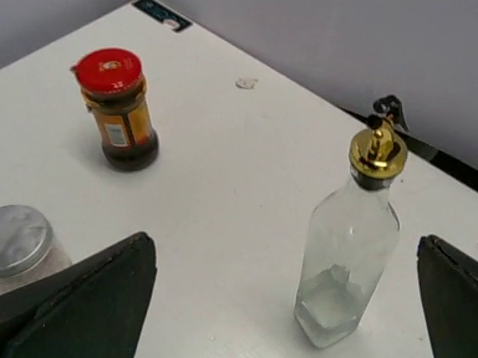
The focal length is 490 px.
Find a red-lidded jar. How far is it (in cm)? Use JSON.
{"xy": [111, 78], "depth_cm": 48.6}
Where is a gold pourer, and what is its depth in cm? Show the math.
Pixel: (379, 152)
Opposite edges: (354, 137), (400, 137)
Size in the image = 400 - 354 = 46 px
True size: about 2.7 cm
Depth = focal length * true size / size in the image = 490 * 2.7 / 46 = 28.8 cm
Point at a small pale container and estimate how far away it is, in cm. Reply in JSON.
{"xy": [11, 246], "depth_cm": 35.3}
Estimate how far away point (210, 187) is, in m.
0.584
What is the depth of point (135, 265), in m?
0.130
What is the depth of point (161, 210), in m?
0.557
